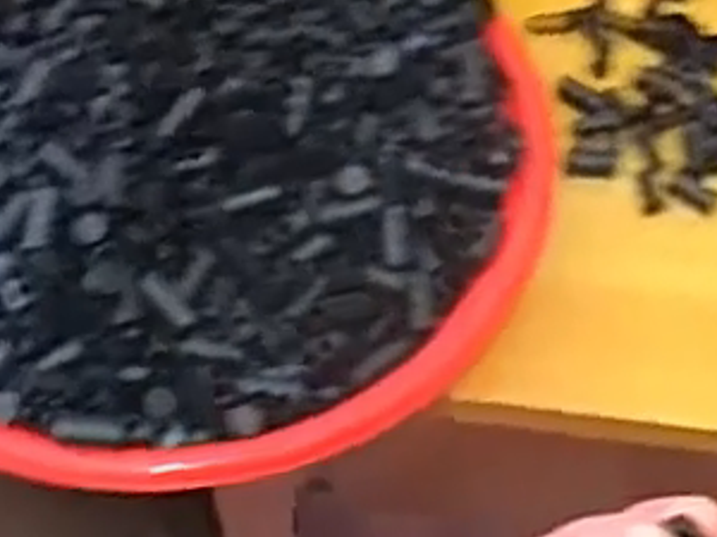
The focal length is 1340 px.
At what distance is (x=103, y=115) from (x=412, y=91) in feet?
0.314

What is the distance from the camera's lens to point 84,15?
1.355 ft

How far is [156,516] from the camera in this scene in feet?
1.757

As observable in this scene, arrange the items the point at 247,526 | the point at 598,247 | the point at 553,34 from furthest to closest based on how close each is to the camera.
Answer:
the point at 247,526 > the point at 553,34 > the point at 598,247

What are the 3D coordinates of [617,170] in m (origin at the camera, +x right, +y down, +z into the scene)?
(0.085, -0.032, 0.455)

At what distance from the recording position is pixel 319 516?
85.5 cm

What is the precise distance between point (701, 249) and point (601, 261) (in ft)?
0.112

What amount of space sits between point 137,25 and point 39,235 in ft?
0.259

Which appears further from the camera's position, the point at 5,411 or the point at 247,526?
the point at 247,526

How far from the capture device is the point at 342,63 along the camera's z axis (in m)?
0.411

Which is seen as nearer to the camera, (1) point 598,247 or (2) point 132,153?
(2) point 132,153

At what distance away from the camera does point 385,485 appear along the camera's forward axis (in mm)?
861

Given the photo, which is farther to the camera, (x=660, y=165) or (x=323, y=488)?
(x=323, y=488)

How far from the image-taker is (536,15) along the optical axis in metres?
0.496

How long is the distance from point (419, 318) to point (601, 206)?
8.3 cm

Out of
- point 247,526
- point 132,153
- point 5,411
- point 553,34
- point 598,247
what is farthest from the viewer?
point 247,526

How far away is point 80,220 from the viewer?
15.10 inches

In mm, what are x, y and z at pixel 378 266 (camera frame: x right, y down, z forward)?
(6, -1, 407)

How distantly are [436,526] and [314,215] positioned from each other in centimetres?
49.7

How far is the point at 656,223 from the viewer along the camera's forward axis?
17.58 inches

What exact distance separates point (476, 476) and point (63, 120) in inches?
21.05

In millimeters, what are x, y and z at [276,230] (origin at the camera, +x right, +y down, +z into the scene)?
(-25, -12, 408)

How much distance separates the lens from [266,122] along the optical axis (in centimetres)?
41.0
